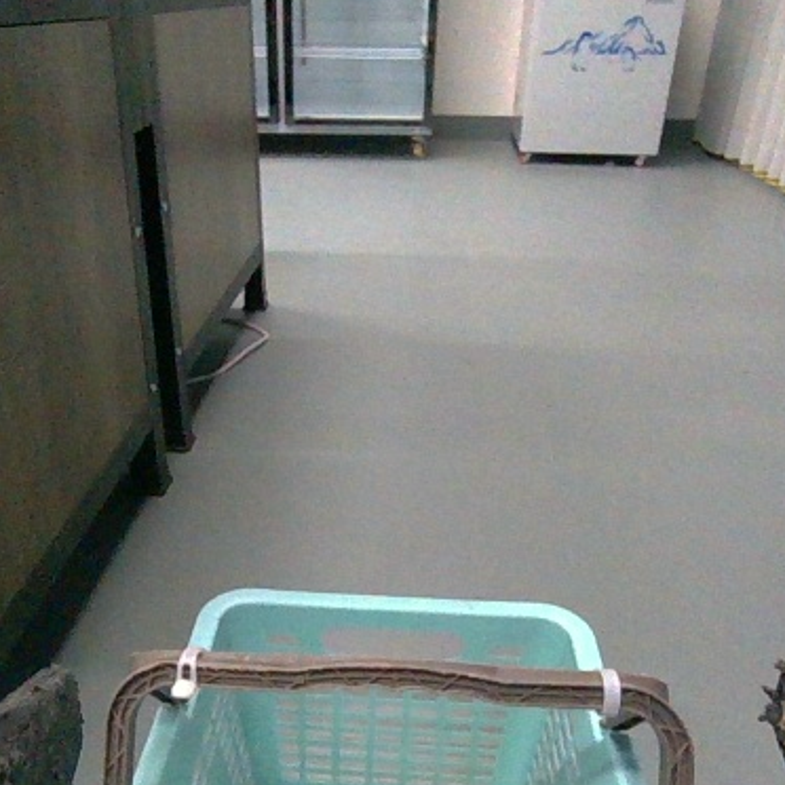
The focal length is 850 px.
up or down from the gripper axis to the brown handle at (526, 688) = Down
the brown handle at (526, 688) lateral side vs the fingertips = Right
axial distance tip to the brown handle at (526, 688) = 21.6 cm
